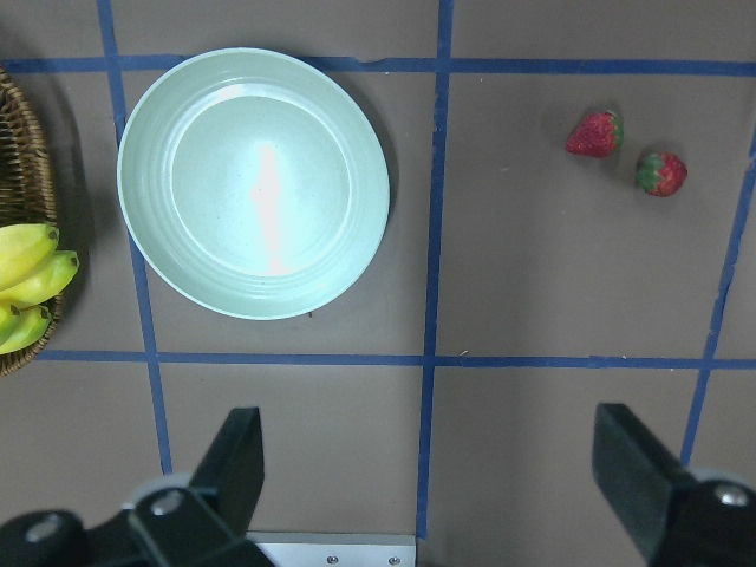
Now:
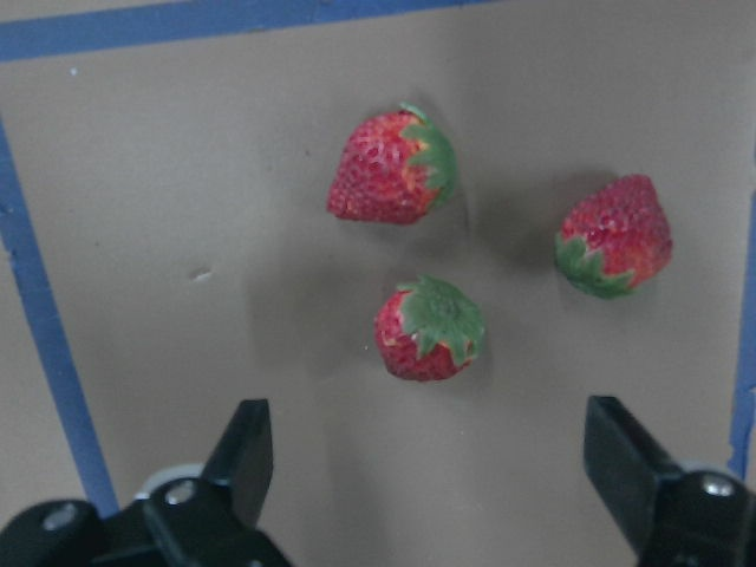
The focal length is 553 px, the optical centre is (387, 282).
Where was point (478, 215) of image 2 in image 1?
[624, 161]
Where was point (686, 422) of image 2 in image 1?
[700, 275]
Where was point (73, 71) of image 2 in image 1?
[482, 80]
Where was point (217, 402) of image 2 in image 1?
[496, 225]
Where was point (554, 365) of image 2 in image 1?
[643, 235]
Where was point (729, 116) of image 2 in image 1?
[740, 134]
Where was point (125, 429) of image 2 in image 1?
[454, 231]
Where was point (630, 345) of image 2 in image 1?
[679, 231]
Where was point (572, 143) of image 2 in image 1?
[670, 136]
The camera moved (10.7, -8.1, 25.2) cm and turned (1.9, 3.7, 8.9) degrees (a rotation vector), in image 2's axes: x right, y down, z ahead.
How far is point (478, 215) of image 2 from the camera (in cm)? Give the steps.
In image 1: (624, 161)
Lens distortion: small
Without the rotation = (624, 161) rotated by (-1.9, -3.7, -8.9) degrees = (562, 151)
Disparity in x = 562 - 478 = 84 px
Pixels from centre = 562 - 387 = 175 px
Depth = (focal length * move right - pixels from centre * move ahead) / disparity = (553 * 10.7 - 175 * 25.2) / 84 = (5917.1 - 4410) / 84 = 1507.1 / 84 = 17.9 cm
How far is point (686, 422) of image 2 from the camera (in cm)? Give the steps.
In image 1: (700, 275)
Lens distortion: small
Without the rotation = (700, 275) rotated by (-1.9, -3.7, -8.9) degrees = (651, 249)
Disparity in y = 249 - 422 = -173 px
Pixels from centre = 249 - 282 = -33 px
Depth = (focal length * move down - pixels from centre * move ahead) / disparity = (553 * (-8.1) - (-33) * 25.2) / (-173) = (-4479.3 - (-831.6)) / (-173) = -3647.7 / (-173) = 21.1 cm
